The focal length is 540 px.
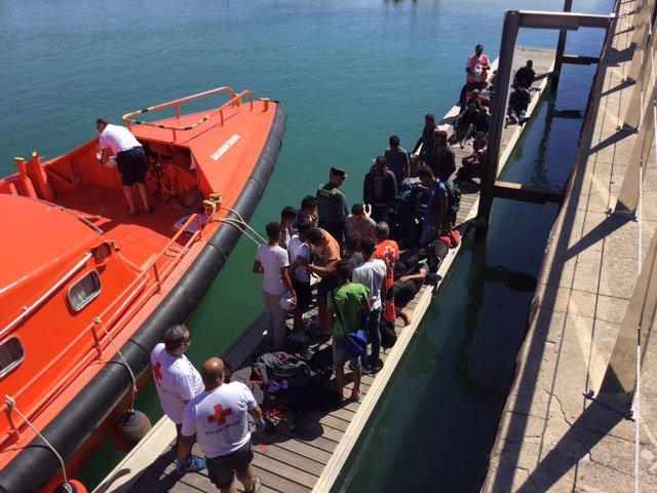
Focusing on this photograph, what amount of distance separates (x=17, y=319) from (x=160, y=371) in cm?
166

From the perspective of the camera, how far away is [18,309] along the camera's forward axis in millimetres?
5066

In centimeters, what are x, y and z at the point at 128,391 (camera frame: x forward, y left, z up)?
(581, 214, -156)

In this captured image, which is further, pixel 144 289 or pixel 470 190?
pixel 470 190

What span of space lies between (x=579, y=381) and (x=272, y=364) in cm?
285

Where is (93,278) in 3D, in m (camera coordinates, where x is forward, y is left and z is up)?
(5.93, 2.57, -0.35)

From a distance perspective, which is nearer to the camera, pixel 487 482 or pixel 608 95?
pixel 487 482

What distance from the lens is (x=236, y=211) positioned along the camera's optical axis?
8312 mm

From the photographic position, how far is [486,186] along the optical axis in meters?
9.45

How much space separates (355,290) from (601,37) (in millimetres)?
28612

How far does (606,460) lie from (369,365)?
2.80 metres

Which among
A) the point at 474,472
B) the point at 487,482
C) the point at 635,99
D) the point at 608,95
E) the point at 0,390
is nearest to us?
the point at 487,482

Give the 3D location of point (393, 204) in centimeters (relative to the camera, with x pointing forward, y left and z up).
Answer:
(801, -96, 61)

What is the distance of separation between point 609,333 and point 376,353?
2.34 metres

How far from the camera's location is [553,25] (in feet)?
27.0

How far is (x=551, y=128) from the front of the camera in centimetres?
1708

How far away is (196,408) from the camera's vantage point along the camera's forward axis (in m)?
3.78

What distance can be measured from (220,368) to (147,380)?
10.5ft

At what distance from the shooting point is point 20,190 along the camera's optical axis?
8.14 metres

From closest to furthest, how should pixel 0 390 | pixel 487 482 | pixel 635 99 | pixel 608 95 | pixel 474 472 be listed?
pixel 487 482
pixel 0 390
pixel 474 472
pixel 635 99
pixel 608 95

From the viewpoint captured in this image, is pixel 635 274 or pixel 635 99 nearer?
pixel 635 274

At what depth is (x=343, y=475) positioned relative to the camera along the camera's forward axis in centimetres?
616

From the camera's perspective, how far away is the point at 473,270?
32.8 feet
